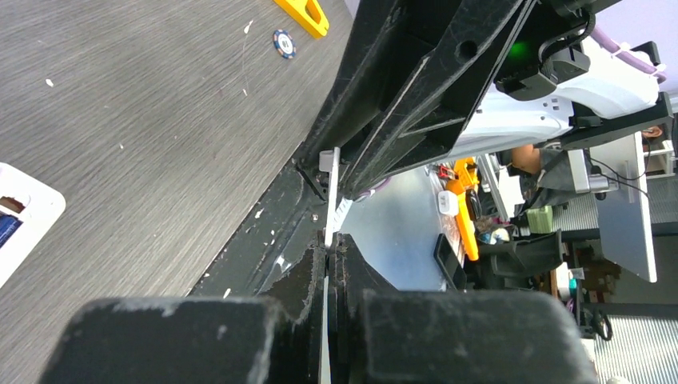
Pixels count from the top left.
From the lens, pixel [46, 266] is about 23.2cm away.
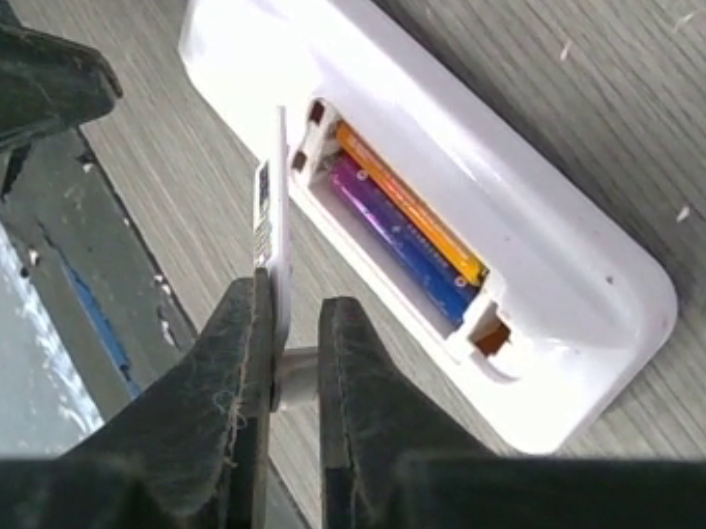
From the lens, pixel [225, 150] is about 25.2cm away.
